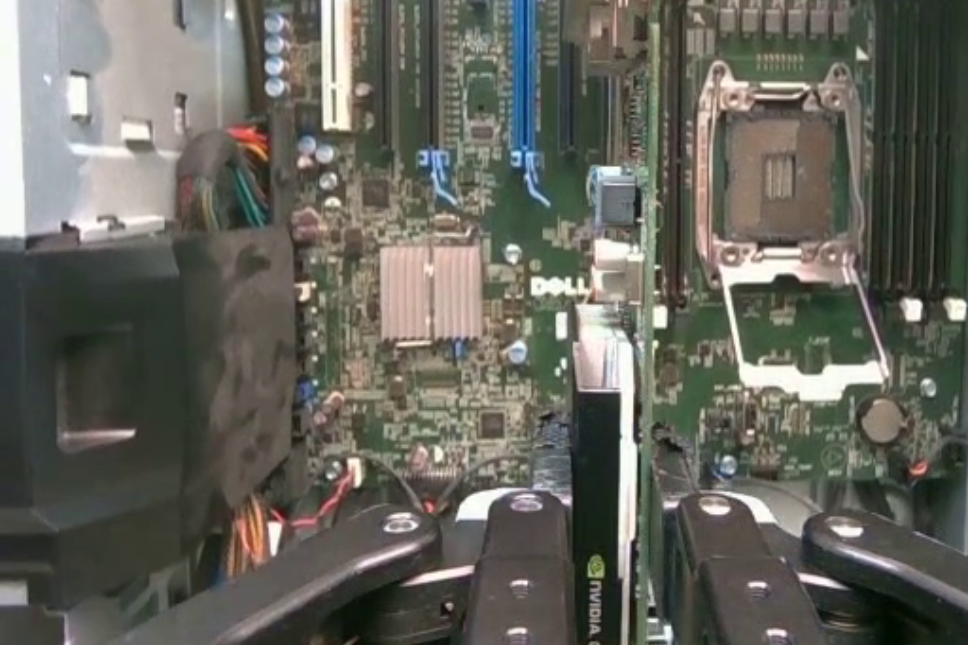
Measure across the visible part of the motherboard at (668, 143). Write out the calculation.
Real size ~ 30.3 cm
Edges: (299, 143), (967, 143)
Size in pixels = 967 - 299 = 668 px
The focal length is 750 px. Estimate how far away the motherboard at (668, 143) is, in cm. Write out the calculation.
Distance = focal length * real size / size in pixels = 750 * 30.3 / 668 = 34.0 cm
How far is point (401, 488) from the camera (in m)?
0.34
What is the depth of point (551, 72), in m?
0.33
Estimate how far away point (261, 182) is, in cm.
30.8
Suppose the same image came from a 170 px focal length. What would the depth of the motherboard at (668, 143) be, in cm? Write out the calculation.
Distance = focal length * real size / size in pixels = 170 * 30.3 / 668 = 7.7 cm
